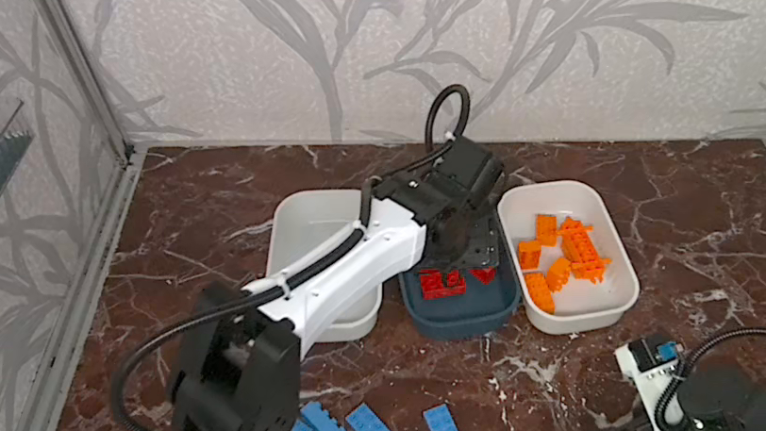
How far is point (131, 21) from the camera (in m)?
1.072
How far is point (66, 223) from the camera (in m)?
1.117
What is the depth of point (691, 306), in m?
1.032
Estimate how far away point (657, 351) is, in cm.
66.1
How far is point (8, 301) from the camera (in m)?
0.961
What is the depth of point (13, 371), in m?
0.963
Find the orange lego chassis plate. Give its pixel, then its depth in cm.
(580, 250), 103.5 cm
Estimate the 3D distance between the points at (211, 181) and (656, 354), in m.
0.806
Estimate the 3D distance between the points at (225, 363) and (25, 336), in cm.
60.0
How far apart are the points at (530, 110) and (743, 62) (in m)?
0.356
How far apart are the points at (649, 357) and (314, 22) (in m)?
0.719
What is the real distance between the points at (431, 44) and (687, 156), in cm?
49.5
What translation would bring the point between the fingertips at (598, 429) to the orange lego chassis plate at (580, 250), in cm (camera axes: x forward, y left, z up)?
28.4, -4.5, 17.6
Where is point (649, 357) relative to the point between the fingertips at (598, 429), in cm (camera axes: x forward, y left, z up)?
-9.5, -2.4, 9.8
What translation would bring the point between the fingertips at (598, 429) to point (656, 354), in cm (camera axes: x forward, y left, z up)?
-9.2, -3.2, 10.1
